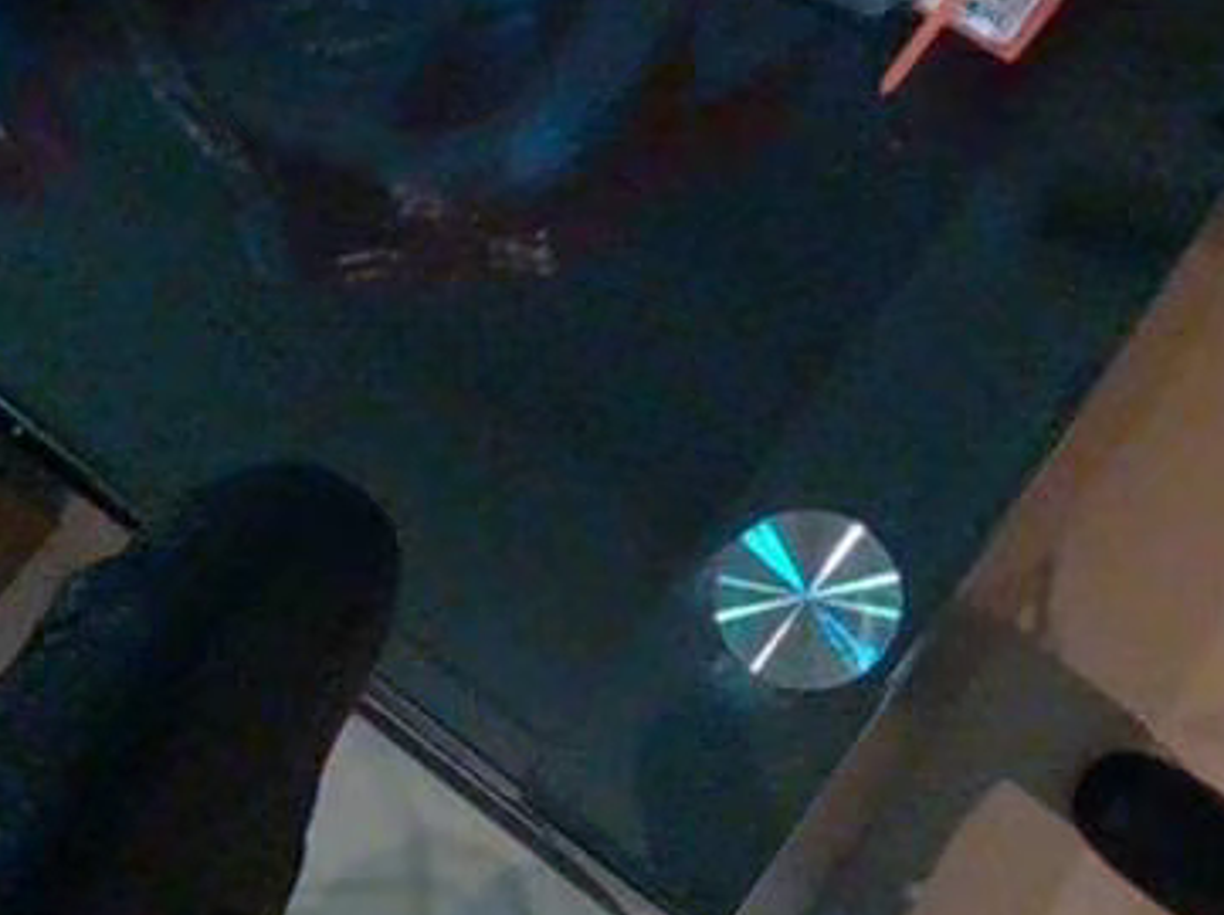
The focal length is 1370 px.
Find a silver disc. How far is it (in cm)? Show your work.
Pixel: (801, 601)
Edges: (712, 621), (901, 579)
Size in pixels = sqrt((901 - 712)**2 + (621 - 579)**2) = 194 px
True size ~ 2.9 cm
Depth = focal length * true size / size in pixels = 1370 * 2.9 / 194 = 20.5 cm
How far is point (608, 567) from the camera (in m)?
0.212
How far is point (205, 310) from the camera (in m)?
0.232
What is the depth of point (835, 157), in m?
0.238
